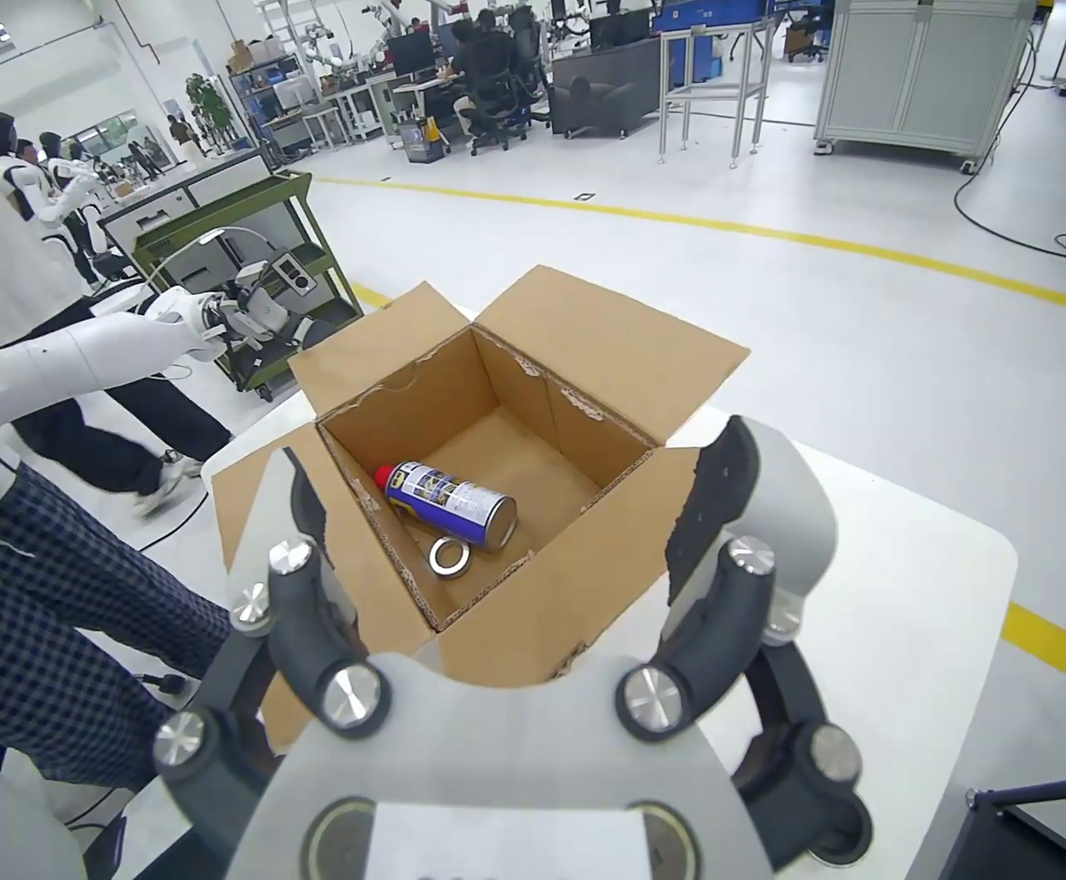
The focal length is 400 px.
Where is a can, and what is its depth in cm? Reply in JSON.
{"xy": [450, 499], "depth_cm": 45.9}
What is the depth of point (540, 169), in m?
3.348
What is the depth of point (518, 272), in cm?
226.1
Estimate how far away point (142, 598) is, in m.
0.746
